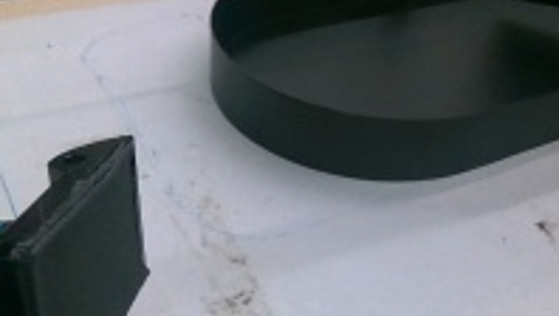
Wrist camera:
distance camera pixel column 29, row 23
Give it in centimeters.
about 33.5 centimeters

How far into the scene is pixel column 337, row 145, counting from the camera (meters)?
about 0.236 meters

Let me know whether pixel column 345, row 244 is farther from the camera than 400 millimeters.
no

